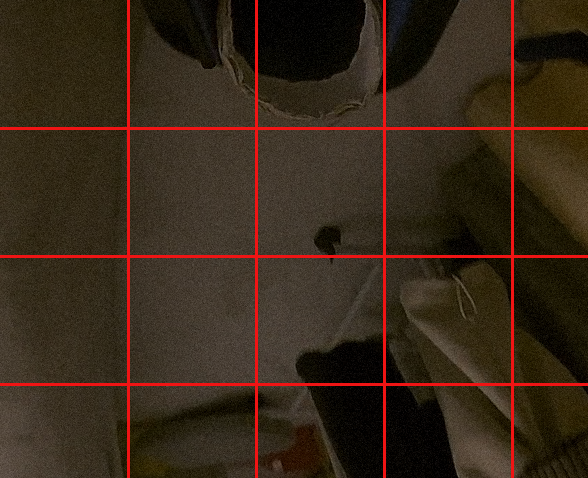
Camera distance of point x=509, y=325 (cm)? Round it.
Approximately 46 centimetres.
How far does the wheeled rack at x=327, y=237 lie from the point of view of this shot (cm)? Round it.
Approximately 77 centimetres.
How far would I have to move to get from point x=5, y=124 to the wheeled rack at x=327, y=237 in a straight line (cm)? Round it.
Approximately 65 centimetres.
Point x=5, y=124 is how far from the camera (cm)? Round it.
Approximately 14 centimetres.
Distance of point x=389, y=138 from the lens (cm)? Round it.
Approximately 68 centimetres.
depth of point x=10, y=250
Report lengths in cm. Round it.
Approximately 19 centimetres.
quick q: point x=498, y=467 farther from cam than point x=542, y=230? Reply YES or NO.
NO.
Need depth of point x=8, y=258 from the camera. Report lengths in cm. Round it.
Approximately 19 centimetres.
